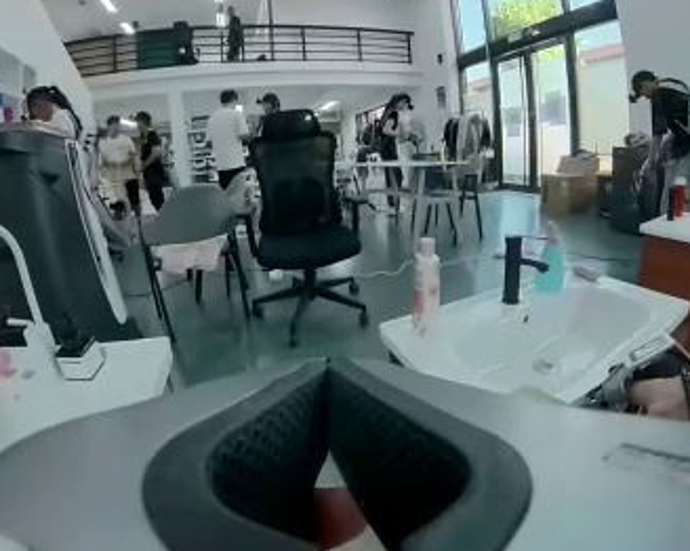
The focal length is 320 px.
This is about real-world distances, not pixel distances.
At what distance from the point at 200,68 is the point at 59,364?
5725 millimetres

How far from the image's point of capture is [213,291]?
2.08 m

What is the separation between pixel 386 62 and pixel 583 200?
4.65 m

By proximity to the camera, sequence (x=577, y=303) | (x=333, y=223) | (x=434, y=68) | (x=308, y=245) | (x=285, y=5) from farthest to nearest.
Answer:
1. (x=434, y=68)
2. (x=285, y=5)
3. (x=333, y=223)
4. (x=308, y=245)
5. (x=577, y=303)

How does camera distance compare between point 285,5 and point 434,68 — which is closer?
point 285,5

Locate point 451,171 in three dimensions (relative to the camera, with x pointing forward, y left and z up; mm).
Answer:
(2512, -913, 854)

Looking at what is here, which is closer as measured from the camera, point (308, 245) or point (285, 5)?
point (308, 245)

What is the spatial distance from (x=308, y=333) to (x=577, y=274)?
117.7 centimetres

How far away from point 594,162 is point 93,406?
4686mm

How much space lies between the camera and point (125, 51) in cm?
382.1

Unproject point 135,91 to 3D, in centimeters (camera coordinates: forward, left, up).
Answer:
(409.1, 357.6, 296.4)

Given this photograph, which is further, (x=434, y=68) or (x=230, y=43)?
(x=434, y=68)

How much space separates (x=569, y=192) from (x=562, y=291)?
3.37 m

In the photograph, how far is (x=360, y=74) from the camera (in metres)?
5.45

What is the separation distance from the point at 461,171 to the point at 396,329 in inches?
89.44

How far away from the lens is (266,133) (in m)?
1.61

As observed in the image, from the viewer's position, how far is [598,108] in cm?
314.8

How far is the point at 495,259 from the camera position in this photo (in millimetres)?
2363

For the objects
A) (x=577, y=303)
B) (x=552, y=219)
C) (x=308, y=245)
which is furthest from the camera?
(x=552, y=219)

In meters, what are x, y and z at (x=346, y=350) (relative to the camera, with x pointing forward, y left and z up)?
(1.458, -0.006, -0.340)

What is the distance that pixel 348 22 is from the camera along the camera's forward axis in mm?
5046

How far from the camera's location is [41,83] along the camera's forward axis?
1685mm

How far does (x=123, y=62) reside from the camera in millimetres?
3874
